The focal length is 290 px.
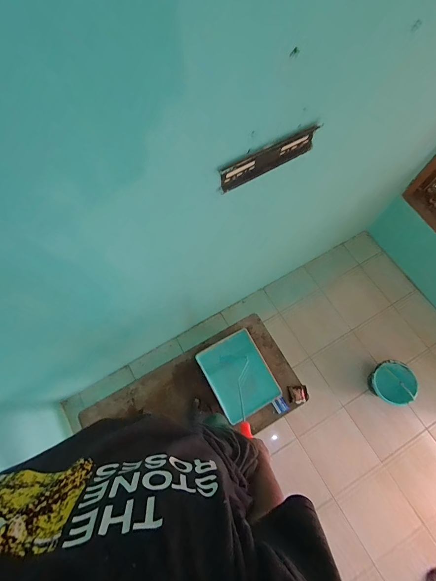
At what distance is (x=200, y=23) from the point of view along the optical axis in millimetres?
560

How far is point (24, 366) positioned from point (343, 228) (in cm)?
221.1

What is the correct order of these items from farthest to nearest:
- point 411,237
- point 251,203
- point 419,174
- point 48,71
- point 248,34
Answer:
point 411,237 → point 419,174 → point 251,203 → point 248,34 → point 48,71

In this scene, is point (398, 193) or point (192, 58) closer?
point (192, 58)

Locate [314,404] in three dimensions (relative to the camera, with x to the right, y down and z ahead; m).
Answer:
(0.707, 0.830, 2.132)

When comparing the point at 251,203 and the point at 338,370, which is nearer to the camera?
the point at 251,203

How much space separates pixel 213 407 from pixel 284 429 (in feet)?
3.078

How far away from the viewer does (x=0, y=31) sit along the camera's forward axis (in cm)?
43.2

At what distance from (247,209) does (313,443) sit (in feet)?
5.390

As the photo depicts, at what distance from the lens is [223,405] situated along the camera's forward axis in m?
1.351

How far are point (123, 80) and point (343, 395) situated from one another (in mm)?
2210

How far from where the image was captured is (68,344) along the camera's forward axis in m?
1.521

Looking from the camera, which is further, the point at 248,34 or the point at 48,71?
the point at 248,34

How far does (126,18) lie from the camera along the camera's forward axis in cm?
50.4

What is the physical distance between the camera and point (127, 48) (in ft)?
1.796

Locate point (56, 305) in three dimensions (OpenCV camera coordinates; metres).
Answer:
(-0.713, 0.064, 1.289)

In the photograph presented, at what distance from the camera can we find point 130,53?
0.556 meters

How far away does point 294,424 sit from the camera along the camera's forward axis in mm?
2038

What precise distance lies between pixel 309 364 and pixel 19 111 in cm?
217.9

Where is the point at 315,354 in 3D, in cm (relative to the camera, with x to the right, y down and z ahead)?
(74.3, 49.1, 222.9)

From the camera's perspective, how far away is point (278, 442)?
201.1 cm

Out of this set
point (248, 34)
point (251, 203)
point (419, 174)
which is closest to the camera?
point (248, 34)

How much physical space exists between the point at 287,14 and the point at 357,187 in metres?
1.450
